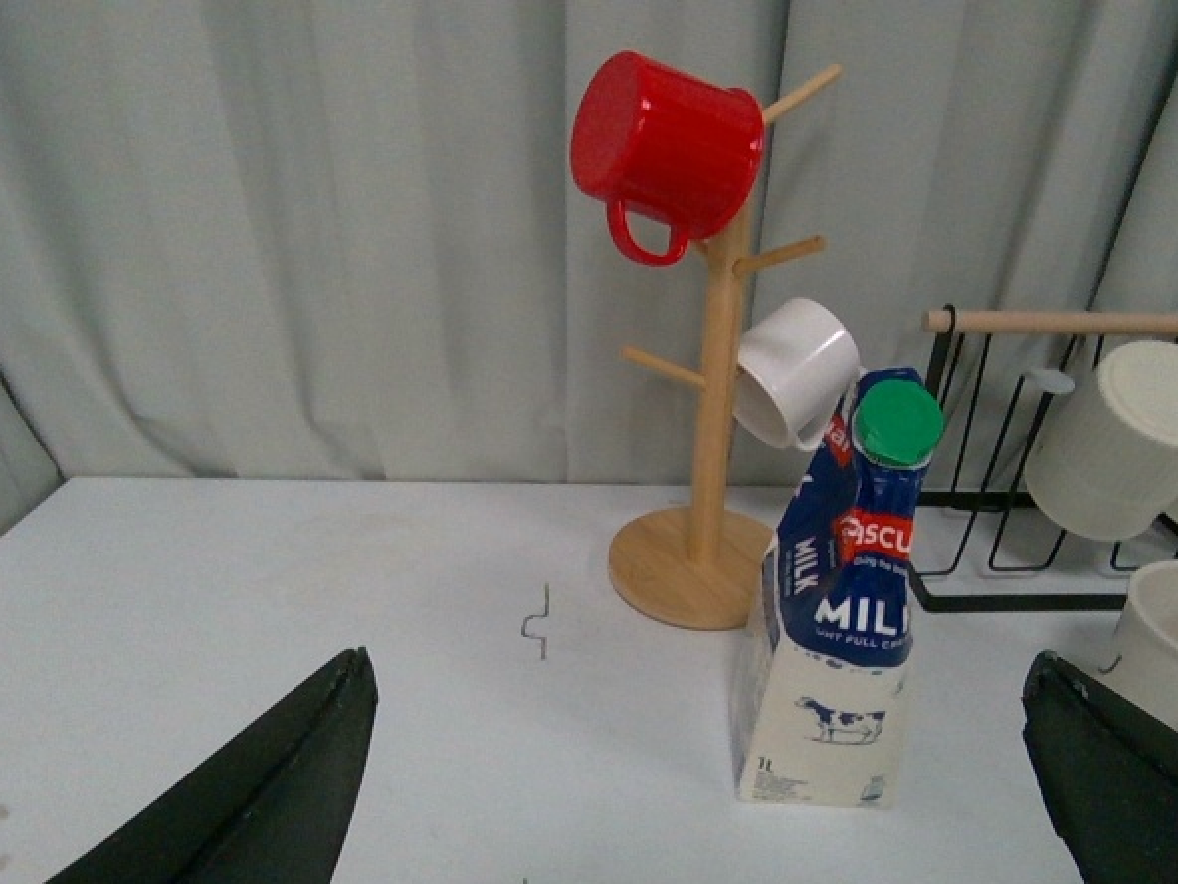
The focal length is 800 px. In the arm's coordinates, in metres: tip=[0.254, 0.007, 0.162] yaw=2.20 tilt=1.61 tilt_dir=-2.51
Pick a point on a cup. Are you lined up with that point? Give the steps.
Cup: pixel (667, 144)
Where the gripper would land if it went straight down: below the image
Error right in the image: about 0.016 m
Error up in the image: about 0.306 m
Image right, in the arm's axes = (cos(yaw), sin(yaw)) = (cos(2.20), sin(2.20)) = (-0.589, 0.808)
Image up, in the arm's axes = (-sin(yaw), cos(yaw)) = (-0.808, -0.589)
Move = error right * image right + error up * image up = 0.016 * (-0.589, 0.808) + 0.306 * (-0.808, -0.589) = (-0.257, -0.167) m
Goal = tip + move = (0.254, 0.007) + (-0.257, -0.167) = (-0.003, -0.160) m
Length of the move = sqrt((-0.257)^2 + (-0.167)^2) = 0.306 m
Lined up (within 0.02 m)? 0.306 >= 0.02, so no
